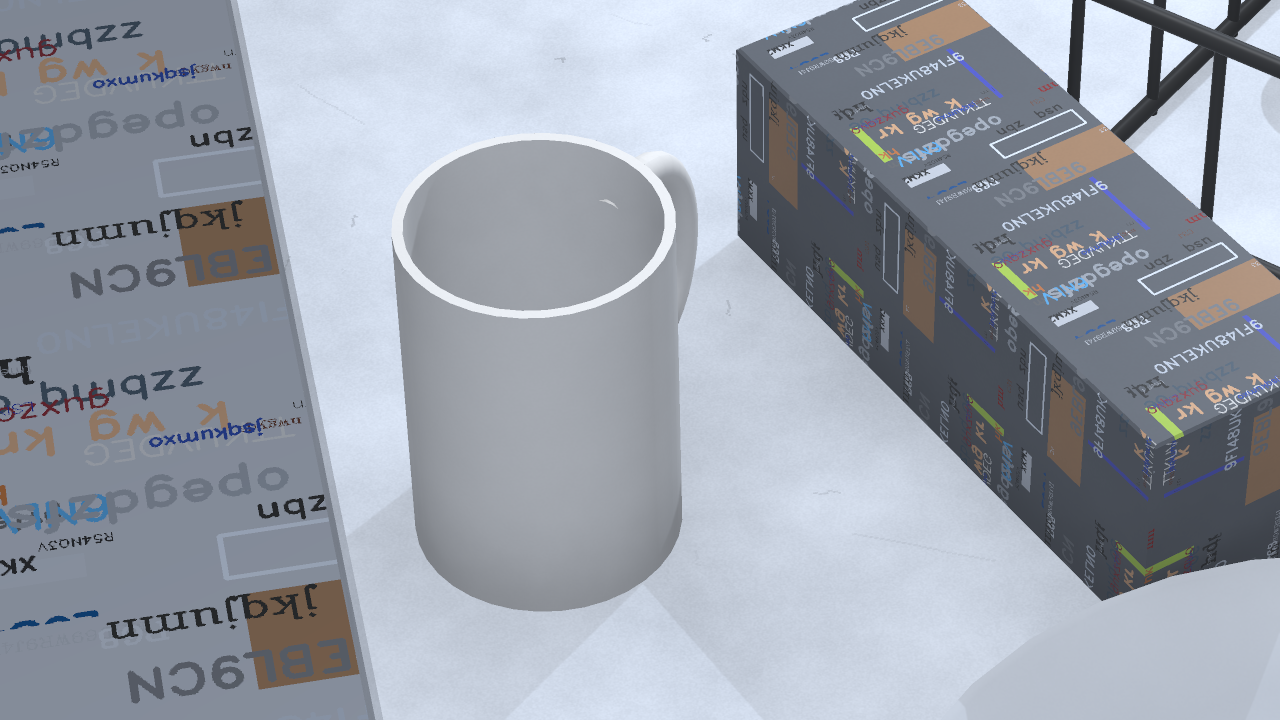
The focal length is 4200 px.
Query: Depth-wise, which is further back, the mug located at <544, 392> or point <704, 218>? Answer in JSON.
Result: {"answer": "point <704, 218>"}
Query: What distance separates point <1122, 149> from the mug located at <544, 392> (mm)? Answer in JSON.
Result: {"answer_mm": 196}
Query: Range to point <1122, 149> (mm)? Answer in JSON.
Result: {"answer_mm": 1200}
